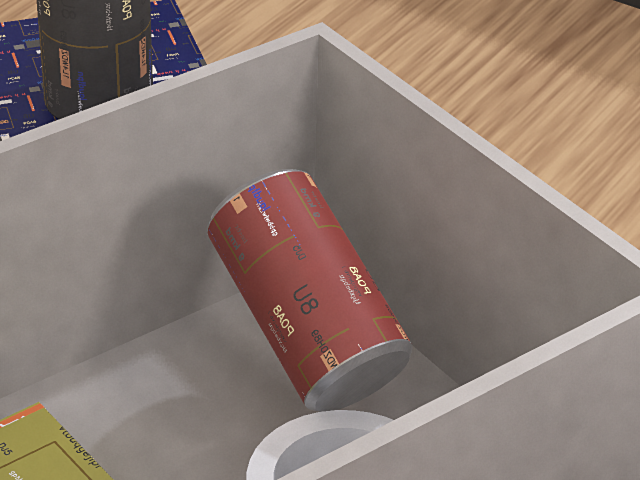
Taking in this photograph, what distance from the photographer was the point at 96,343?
1135 millimetres

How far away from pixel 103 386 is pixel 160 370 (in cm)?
3.5

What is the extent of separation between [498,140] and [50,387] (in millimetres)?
386

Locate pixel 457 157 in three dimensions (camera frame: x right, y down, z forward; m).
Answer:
(0.075, -0.045, 1.045)

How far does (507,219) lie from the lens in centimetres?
102.8

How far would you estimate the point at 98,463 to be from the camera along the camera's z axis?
42.10 inches

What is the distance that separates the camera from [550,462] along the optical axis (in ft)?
3.10

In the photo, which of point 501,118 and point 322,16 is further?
point 322,16

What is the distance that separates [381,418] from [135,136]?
207mm

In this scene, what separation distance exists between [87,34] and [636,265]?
44.2cm

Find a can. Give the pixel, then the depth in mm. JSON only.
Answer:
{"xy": [308, 290], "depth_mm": 1016}

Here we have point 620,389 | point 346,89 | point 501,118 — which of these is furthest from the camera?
point 501,118

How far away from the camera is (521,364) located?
35.09 inches

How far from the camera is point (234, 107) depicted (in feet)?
3.62

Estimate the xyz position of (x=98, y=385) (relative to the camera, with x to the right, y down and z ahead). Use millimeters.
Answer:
(-129, 85, 1120)

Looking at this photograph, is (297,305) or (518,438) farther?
(297,305)

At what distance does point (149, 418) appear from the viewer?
3.606 feet

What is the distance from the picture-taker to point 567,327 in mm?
1019
